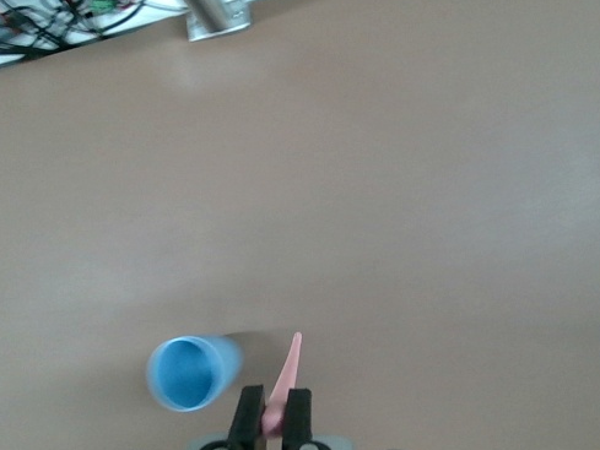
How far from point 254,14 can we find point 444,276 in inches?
16.71

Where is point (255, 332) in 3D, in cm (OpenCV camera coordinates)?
(-5.6, 13.7, 59.9)

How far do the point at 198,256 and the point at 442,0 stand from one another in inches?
17.64

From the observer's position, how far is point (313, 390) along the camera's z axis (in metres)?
0.576

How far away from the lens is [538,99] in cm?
55.7

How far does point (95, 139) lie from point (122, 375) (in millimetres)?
331

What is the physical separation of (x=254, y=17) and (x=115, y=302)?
427 mm

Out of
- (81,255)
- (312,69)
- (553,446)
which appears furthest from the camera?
(81,255)

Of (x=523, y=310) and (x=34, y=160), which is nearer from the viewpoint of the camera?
(x=523, y=310)

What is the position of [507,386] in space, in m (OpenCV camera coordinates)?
(0.238, 0.186, 0.532)

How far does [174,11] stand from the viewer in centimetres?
67.0

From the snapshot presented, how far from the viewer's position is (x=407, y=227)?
1.882 ft

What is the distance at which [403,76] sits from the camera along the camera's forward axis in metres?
0.594

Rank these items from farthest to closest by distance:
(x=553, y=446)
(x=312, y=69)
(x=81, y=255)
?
(x=81, y=255) > (x=312, y=69) > (x=553, y=446)

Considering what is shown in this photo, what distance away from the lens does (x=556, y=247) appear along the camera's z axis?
21.12 inches

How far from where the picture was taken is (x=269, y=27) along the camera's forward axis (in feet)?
2.095

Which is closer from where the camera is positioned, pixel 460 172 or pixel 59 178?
pixel 460 172

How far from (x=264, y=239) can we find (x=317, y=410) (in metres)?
0.221

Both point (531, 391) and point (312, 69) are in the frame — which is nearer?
point (531, 391)

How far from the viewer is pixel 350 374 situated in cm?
56.9

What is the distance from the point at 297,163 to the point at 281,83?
10.9 centimetres

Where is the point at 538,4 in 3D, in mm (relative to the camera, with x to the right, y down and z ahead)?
(285, -264, 568)

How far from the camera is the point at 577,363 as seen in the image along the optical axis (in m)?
0.519
